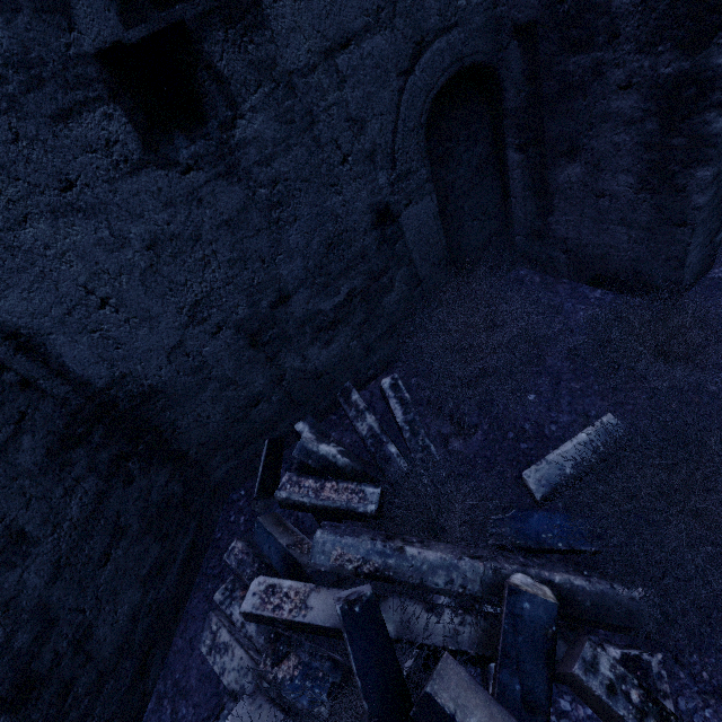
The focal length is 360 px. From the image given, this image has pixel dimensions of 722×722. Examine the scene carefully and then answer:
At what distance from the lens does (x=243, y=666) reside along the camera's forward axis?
2.08 m

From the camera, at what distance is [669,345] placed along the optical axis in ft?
8.33

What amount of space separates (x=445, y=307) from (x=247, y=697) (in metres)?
3.05

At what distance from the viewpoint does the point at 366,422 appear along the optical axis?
118 inches

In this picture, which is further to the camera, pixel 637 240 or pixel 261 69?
pixel 637 240

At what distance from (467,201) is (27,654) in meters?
4.14

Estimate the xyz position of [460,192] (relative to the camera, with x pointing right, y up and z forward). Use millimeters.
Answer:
(867, 1465, 3137)

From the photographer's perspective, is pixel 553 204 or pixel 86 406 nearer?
pixel 86 406

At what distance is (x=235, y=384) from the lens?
2.78m

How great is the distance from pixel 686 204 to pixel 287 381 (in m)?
3.09

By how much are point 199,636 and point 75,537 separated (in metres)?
1.08

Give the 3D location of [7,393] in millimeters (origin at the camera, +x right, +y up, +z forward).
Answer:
(-1906, -173, 1945)

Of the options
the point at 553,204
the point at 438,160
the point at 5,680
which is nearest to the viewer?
the point at 5,680

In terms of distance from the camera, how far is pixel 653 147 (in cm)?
234

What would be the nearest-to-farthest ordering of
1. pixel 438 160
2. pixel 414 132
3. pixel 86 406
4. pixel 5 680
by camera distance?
pixel 5 680 < pixel 86 406 < pixel 414 132 < pixel 438 160

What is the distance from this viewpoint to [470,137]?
9.69ft

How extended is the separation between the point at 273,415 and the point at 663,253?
3.29m

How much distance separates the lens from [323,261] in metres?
2.73

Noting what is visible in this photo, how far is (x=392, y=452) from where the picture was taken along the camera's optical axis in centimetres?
272

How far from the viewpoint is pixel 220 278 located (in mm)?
2398

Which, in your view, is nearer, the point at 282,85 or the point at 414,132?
the point at 282,85

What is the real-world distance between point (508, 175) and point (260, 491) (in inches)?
138

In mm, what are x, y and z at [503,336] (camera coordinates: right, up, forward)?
(1184, 201, 2994)
